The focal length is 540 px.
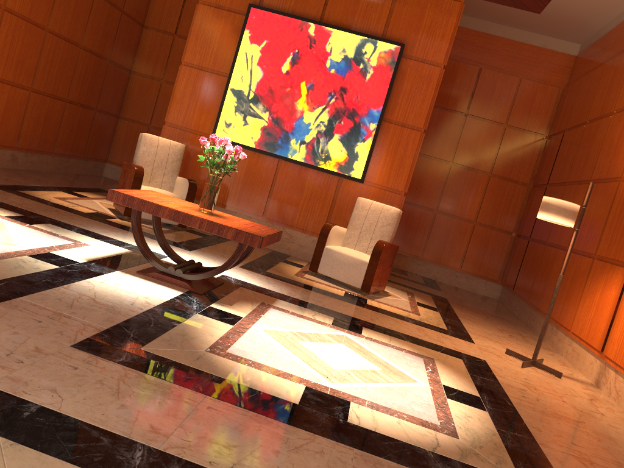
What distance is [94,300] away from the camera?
306cm

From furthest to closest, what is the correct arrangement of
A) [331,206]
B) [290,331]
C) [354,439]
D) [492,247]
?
1. [492,247]
2. [331,206]
3. [290,331]
4. [354,439]

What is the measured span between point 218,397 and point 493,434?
1.49 meters

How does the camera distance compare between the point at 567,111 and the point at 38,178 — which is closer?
the point at 38,178

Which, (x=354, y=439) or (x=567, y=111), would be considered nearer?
(x=354, y=439)

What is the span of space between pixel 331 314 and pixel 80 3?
587cm

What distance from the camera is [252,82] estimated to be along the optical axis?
6722mm

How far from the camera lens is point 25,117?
23.2 feet

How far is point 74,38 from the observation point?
24.8 feet

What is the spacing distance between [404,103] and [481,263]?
3349 mm

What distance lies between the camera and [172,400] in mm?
2175

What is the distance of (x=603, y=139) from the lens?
610cm

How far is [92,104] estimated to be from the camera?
8.46 metres

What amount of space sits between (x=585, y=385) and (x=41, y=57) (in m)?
7.21

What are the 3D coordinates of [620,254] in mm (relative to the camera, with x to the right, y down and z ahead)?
(2758, 375, 4825)

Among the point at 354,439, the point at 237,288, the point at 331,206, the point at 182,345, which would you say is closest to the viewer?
the point at 354,439

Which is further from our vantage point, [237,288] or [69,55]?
[69,55]

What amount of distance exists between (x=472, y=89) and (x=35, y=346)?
25.3 ft

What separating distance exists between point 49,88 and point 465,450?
7030 mm

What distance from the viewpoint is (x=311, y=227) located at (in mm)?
6735

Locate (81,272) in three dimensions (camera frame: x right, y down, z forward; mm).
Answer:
(-1498, 392, 3507)

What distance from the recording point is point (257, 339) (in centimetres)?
322

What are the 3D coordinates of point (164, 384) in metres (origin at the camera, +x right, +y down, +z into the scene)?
(-0.63, 0.73, 2.29)
